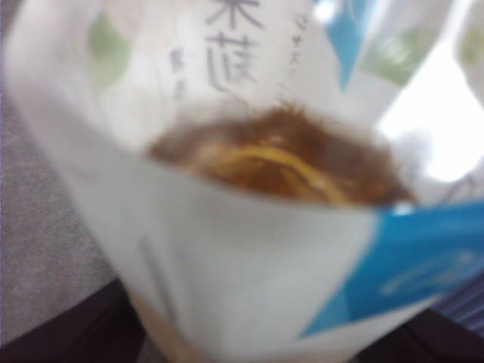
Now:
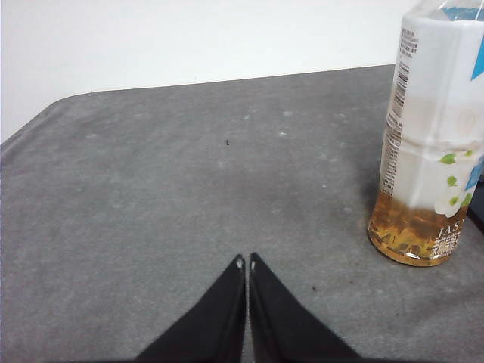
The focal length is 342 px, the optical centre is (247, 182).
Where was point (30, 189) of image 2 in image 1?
out of view
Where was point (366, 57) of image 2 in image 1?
out of view
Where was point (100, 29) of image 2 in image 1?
out of view
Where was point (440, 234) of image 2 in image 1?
out of view
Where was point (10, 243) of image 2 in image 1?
out of view
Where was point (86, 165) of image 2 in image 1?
out of view
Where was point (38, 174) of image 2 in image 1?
out of view
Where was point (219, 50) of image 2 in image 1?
out of view
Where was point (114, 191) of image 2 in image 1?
out of view
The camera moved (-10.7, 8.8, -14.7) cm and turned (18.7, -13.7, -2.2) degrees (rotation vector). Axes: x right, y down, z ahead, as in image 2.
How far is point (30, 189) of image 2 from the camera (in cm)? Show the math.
Match in image 1: out of view, so can't triangulate
Depth ≈ 39.7 cm
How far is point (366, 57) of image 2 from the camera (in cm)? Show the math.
Match in image 1: out of view, so can't triangulate
Depth ≈ 67.3 cm
